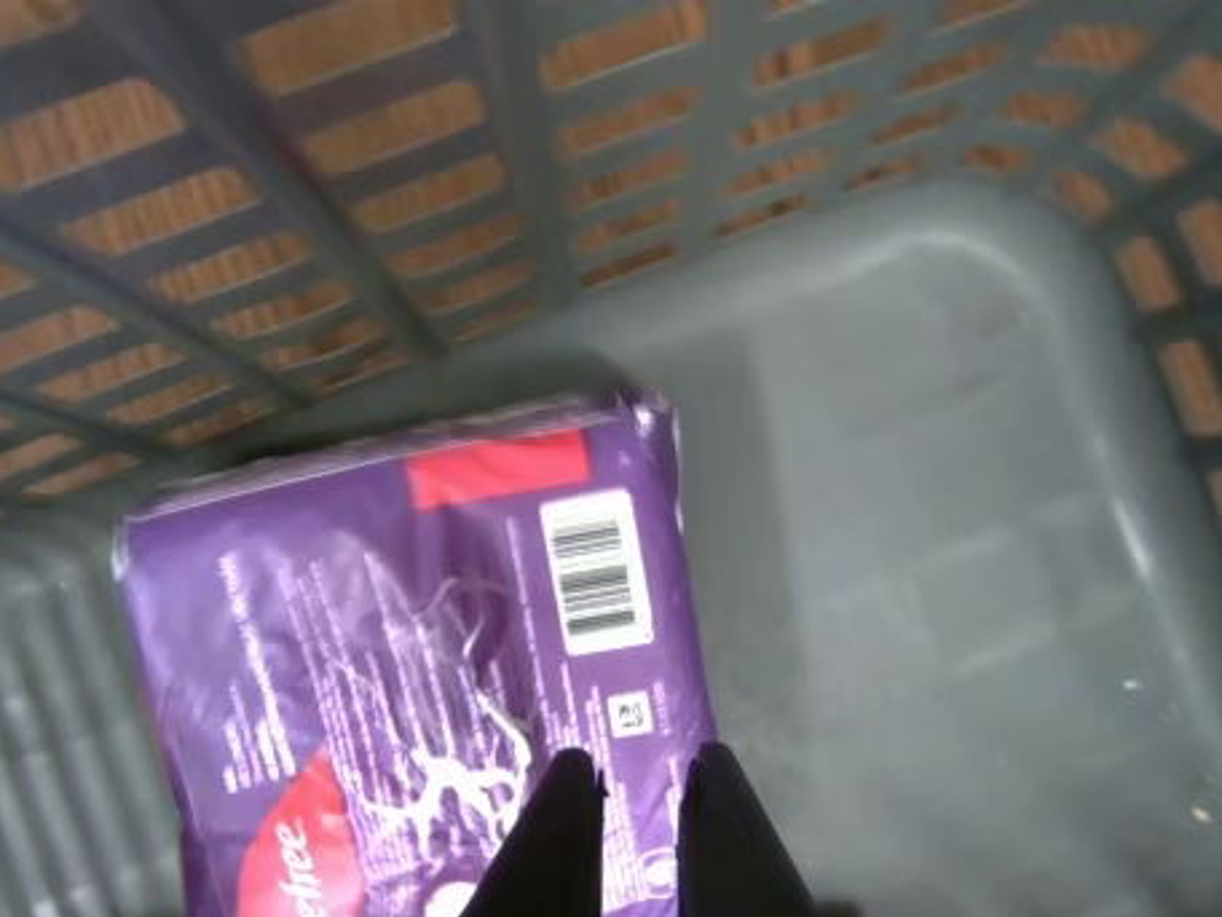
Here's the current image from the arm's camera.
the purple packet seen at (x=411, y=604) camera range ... 182 millimeters
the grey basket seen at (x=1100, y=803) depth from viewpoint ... 245 millimeters
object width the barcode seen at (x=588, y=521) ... 19 millimeters
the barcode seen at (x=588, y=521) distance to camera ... 183 millimeters
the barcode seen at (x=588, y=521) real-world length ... 32 millimeters
